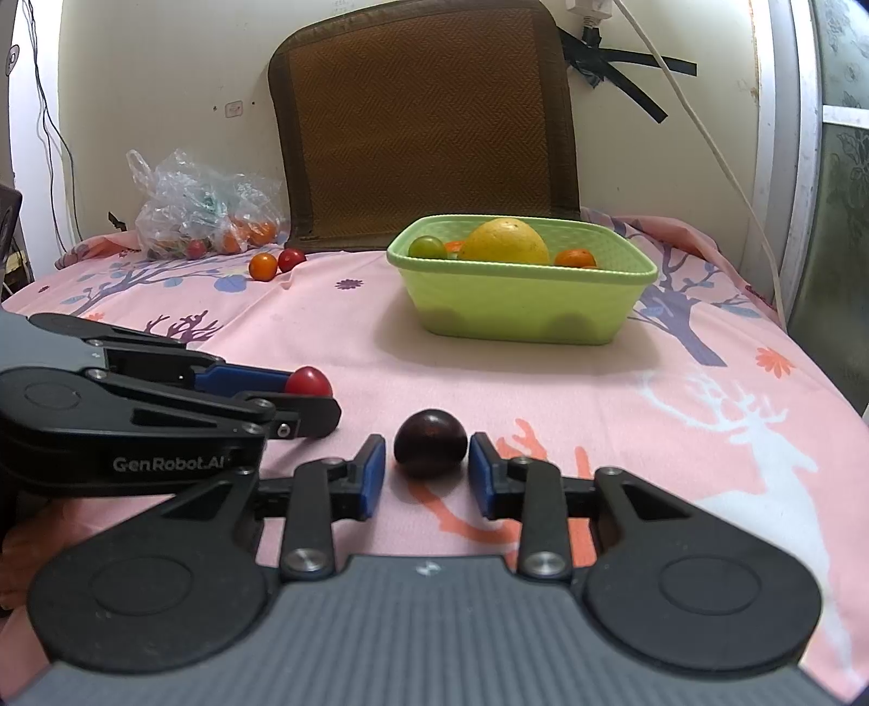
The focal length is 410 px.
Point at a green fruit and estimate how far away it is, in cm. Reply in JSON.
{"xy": [427, 246], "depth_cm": 27.8}
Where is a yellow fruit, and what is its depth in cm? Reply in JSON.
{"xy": [502, 239], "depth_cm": 24.5}
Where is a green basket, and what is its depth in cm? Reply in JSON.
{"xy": [460, 297], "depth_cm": 24.0}
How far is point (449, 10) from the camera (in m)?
0.370
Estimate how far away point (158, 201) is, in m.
0.505
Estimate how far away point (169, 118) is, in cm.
52.1
